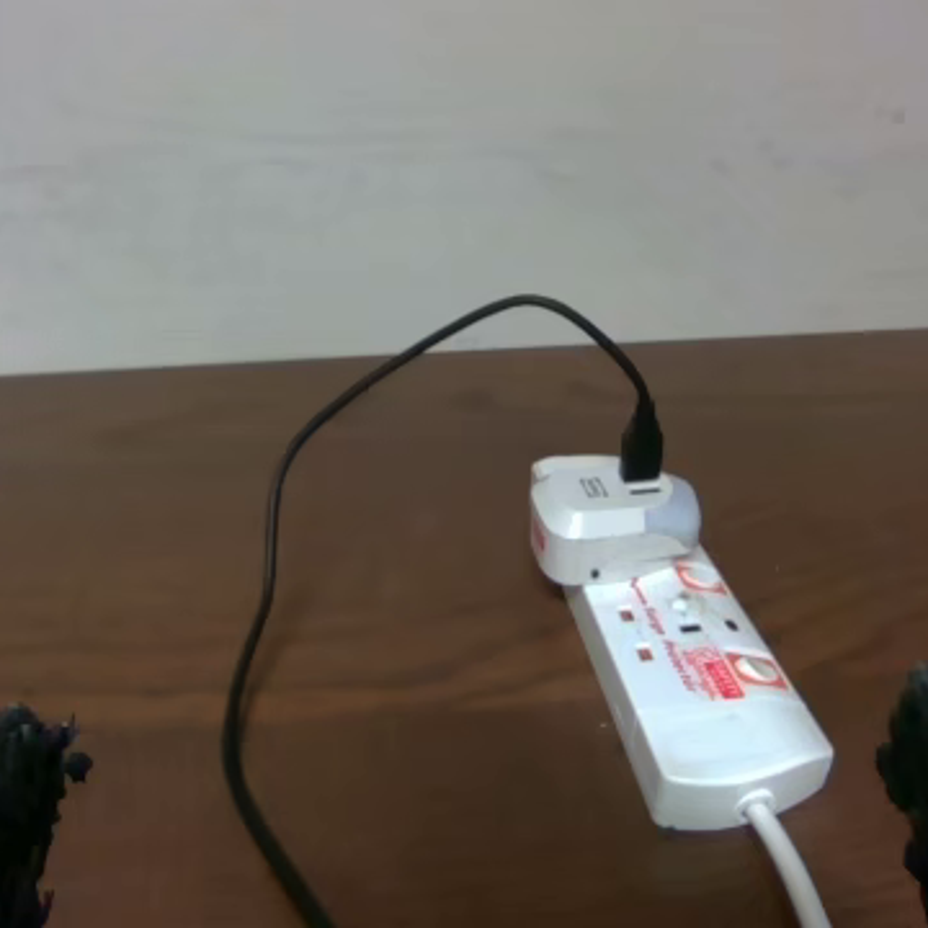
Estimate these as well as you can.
Operator: In the approach direction, what's the distance between the fingertips and the socket located at x=684, y=656 (cm)?
Robot: Around 17.7 centimeters
Operator: State whether the rounded white plug located at x=604, y=506 appears left or right of the gripper.
Robot: Right
Operator: Along the line the hand is pointing, how far ahead of the fingertips does the rounded white plug located at x=604, y=506 lie (cm)?
Robot: Around 22.4 centimeters
Operator: Which way must you shift to be aligned with the socket located at x=684, y=656: left or right?
Robot: Right
